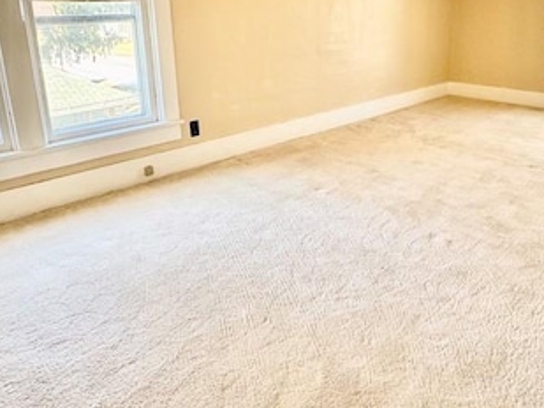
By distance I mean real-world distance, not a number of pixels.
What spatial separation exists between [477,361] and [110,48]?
8.68ft

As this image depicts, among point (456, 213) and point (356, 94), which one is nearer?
point (456, 213)

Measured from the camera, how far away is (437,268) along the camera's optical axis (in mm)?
2097

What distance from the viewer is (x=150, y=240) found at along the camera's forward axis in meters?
2.46

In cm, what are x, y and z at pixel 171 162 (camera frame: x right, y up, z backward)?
(-72, 33, -328)

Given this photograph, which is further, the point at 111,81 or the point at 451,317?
the point at 111,81

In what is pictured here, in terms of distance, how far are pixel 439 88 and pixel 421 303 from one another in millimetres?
4304

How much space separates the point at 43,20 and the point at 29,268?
139cm

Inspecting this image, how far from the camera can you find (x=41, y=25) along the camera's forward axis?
8.22 ft

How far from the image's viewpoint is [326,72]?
159 inches

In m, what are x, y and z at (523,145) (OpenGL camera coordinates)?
(2.19, 0.52, -3.64)

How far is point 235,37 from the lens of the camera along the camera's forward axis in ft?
10.7

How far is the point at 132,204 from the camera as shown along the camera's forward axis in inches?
113

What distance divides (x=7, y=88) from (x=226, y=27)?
4.89 feet

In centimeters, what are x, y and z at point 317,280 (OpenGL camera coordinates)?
(22, -32, -207)

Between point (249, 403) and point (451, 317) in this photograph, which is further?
point (451, 317)

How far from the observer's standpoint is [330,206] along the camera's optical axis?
273 cm

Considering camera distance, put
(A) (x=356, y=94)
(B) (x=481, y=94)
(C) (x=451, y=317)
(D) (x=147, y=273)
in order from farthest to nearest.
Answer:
(B) (x=481, y=94) > (A) (x=356, y=94) > (D) (x=147, y=273) > (C) (x=451, y=317)

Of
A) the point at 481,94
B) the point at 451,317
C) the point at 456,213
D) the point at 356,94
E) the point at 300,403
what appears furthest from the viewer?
the point at 481,94

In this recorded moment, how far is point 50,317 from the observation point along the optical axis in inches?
76.5

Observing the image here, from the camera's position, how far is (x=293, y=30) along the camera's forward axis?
360 cm

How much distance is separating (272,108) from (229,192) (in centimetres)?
110

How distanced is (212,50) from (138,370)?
2.28m
